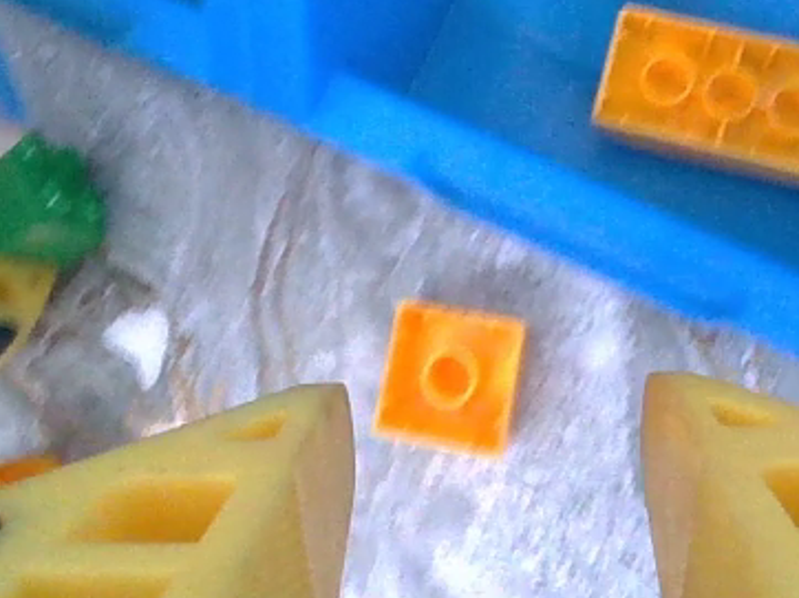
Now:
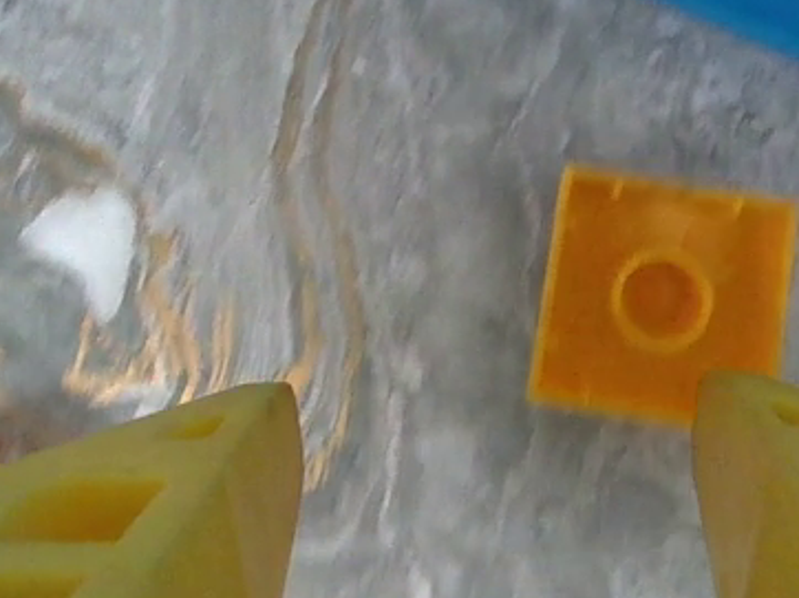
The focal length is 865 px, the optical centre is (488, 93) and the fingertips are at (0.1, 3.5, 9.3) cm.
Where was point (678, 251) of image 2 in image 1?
[458, 352]
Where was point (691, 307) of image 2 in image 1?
[465, 384]
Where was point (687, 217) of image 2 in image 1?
[463, 333]
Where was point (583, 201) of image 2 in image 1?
[407, 322]
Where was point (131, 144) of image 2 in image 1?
[169, 281]
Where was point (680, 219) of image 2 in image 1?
[459, 334]
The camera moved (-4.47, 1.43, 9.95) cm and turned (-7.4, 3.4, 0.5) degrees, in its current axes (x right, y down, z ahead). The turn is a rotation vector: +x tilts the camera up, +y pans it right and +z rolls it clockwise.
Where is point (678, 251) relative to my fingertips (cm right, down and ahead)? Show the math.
In image 1: (458, 352)
Lens distortion: small
With the camera's turn undone = (458, 352) rotated by (7.4, -3.4, -0.5) degrees = (410, 235)
Shift in x = 410 - 678 = -268 px
Pixels from centre = 410 - 488 = -78 px
Depth = (focal length · move right - pixels from centre · move ahead) / shift = (865 · (-4.47) - (-78) · 9.95) / (-268) = (-3866.55 - (-776.1)) / (-268) = -3090.45 / (-268) = 11.5 cm
Right of the camera = (x - centre x) · depth / focal length = (678 - 488) · 11.5 / 865 = 2.5 cm
Down from the camera = (y - centre y) · depth / focal length = (251 - 93) · 11.5 / 865 = 2.1 cm
From the fingertips = (right, down, depth) - fingertips = (2.5, 2.1, 11.5) - (0.1, 3.5, 9.3) = (2.4, -1.4, 2.2) cm
Between the fingers? no
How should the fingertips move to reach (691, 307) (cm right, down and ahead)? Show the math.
In image 1: (465, 384)
Lens distortion: small
With the camera's turn undone = (465, 384) rotated by (7.4, -3.4, -0.5) degrees = (417, 265)
Shift in x = 417 - 691 = -274 px
Pixels from centre = 417 - 488 = -71 px
Depth = (focal length · move right - pixels from centre · move ahead) / shift = (865 · (-4.47) - (-71) · 9.95) / (-274) = (-3866.55 - (-706.45)) / (-274) = -3160.1 / (-274) = 11.5 cm
Right of the camera = (x - centre x) · depth / focal length = (691 - 488) · 11.5 / 865 = 2.7 cm
Down from the camera = (y - centre y) · depth / focal length = (307 - 93) · 11.5 / 865 = 2.8 cm
From the fingertips = (right, down, depth) - fingertips = (2.7, 2.8, 11.5) - (0.1, 3.5, 9.3) = (2.6, -0.7, 2.2) cm
Between the fingers? no
